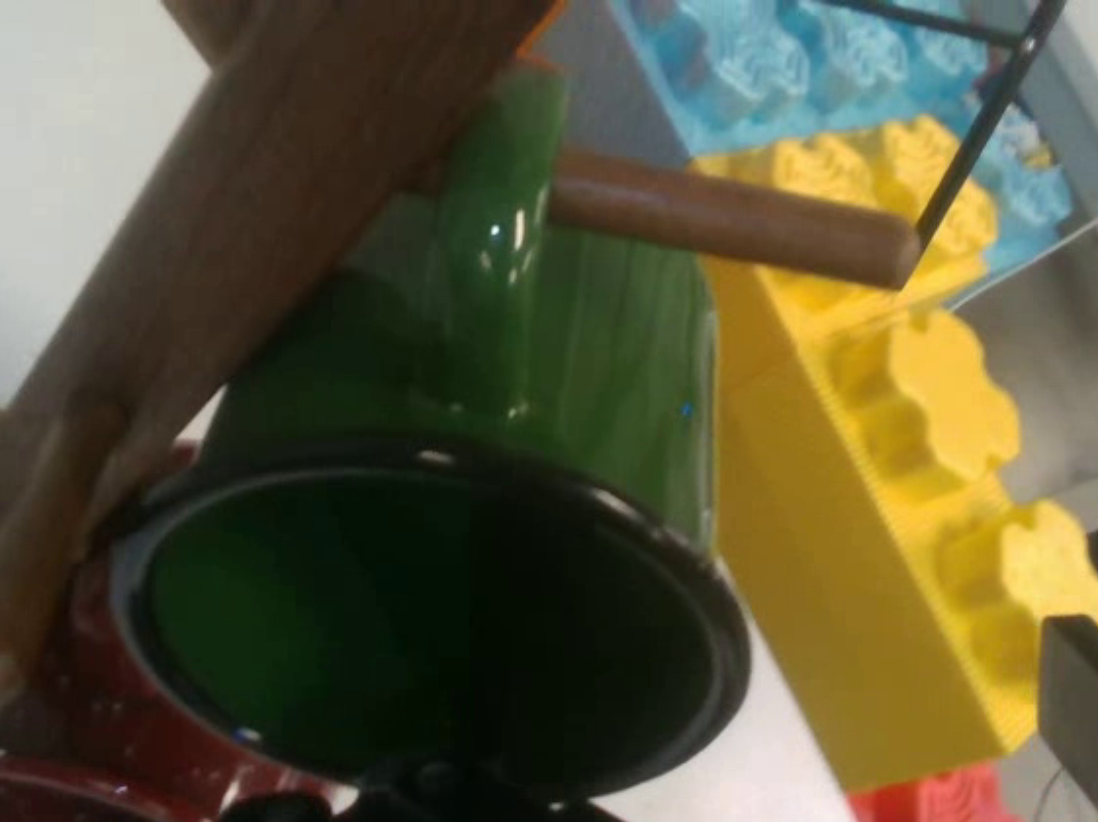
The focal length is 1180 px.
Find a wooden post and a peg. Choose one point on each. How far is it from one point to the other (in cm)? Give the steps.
Wooden post: pixel (233, 257), depth ~ 15.7 cm
Peg: pixel (731, 218), depth ~ 14.5 cm
Offset in the image plane ~ 6.4 cm
Depth offset = 15.7 - 14.5 = 1.2 cm
Straight-line distance = sqrt(offset in the image plane**2 + depth offset**2) = sqrt(6.4**2 + 1.2**2) = 6.5 cm
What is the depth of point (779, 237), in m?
0.14
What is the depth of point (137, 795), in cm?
23.8
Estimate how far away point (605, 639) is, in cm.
19.3
